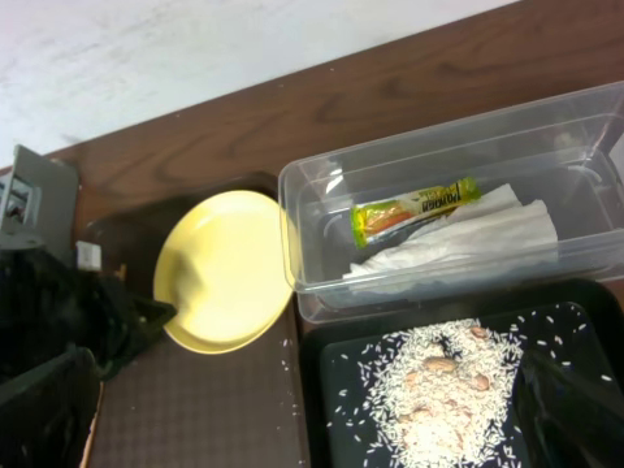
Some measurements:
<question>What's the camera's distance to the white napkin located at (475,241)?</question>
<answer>406mm</answer>
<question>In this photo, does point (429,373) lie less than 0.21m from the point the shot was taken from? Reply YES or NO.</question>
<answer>NO</answer>
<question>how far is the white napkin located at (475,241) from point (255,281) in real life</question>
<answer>233mm</answer>
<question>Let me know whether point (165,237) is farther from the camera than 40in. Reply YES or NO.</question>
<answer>NO</answer>
